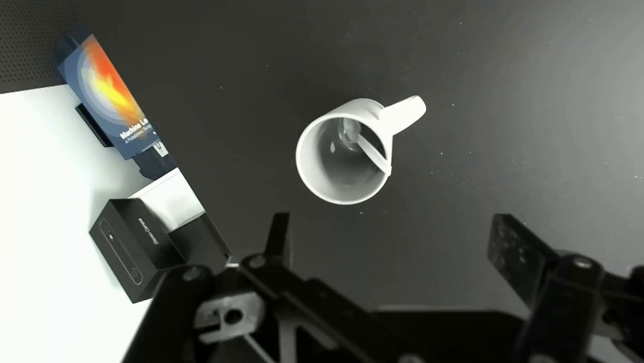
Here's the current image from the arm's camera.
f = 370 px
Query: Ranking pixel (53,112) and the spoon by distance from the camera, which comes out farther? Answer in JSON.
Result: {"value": "pixel (53,112)"}
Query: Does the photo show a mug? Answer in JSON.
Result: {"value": true}
